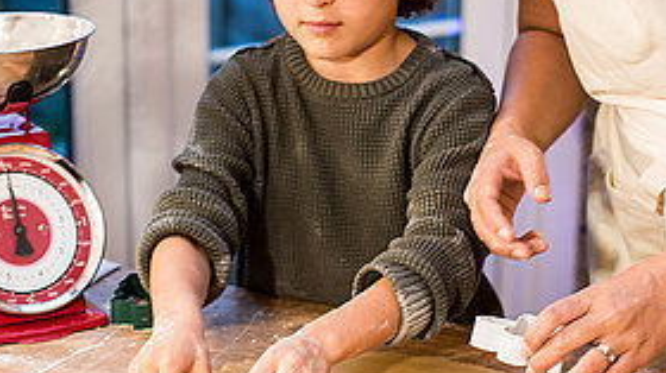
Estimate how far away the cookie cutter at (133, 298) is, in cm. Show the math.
Edge pixels: (133, 272), (133, 329)
Physical span across the view ≈ 6.7 cm
Apparent span = 329 - 272 = 57 px
Focal length ≈ 1450 px
Distance = focal length · physical span / apparent span = 1450 · 6.7 / 57 = 170.4 cm
